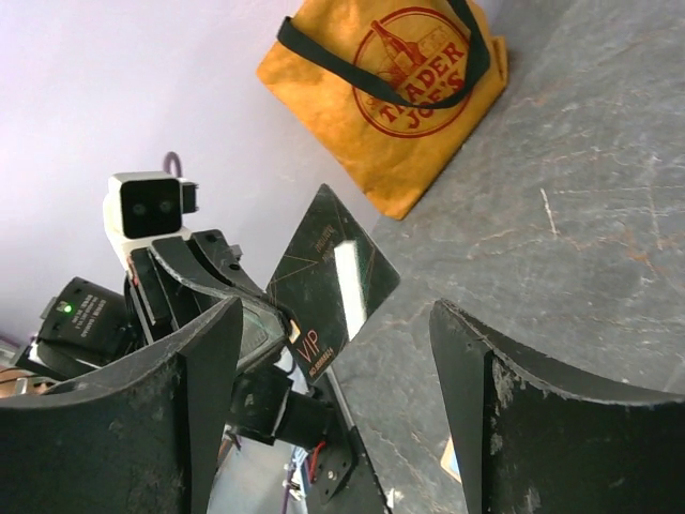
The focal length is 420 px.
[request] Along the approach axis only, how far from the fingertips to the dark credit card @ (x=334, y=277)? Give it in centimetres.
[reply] 2.4 centimetres
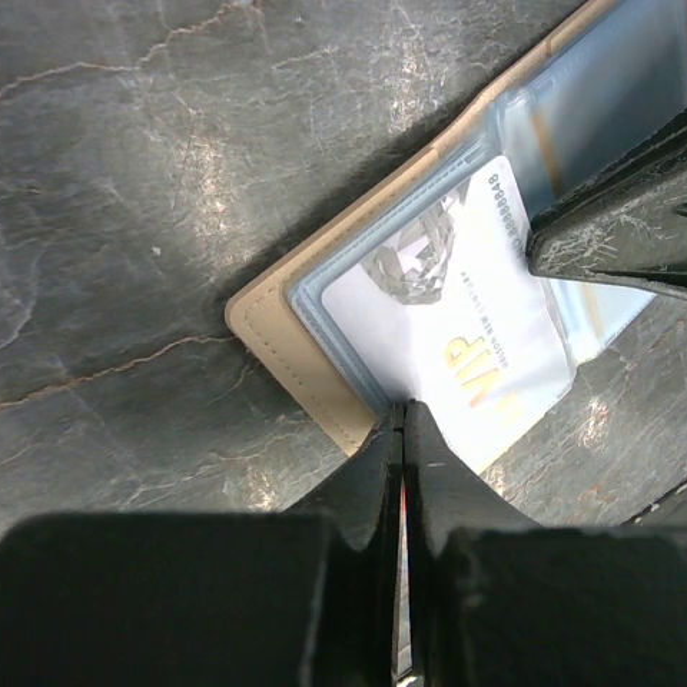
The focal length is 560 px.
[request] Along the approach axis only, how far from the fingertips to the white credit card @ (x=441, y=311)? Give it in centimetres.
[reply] 1.5 centimetres
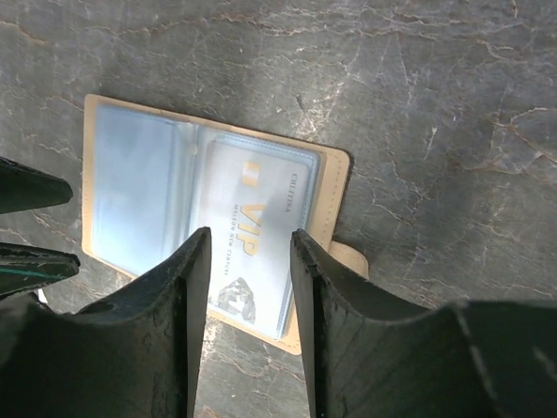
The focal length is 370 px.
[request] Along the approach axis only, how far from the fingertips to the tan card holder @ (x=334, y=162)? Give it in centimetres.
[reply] 3.0 centimetres
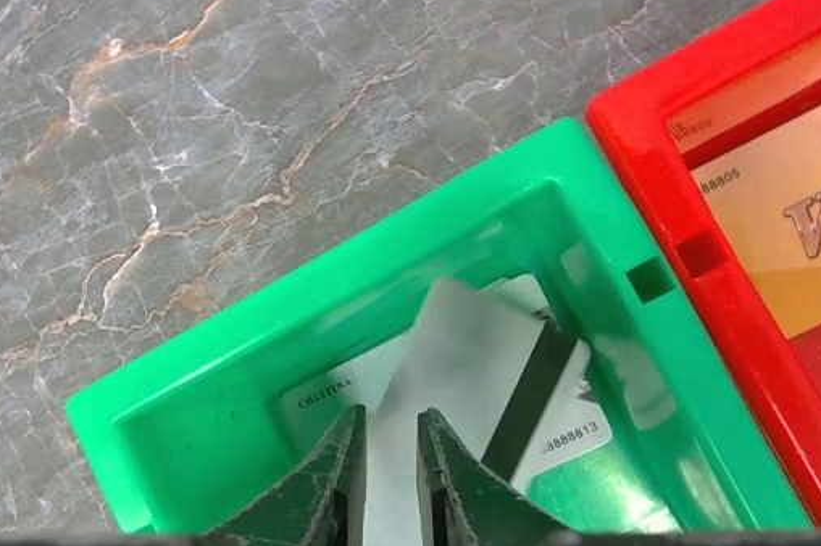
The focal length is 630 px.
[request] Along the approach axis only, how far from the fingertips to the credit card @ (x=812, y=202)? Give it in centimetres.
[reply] 5.9 centimetres
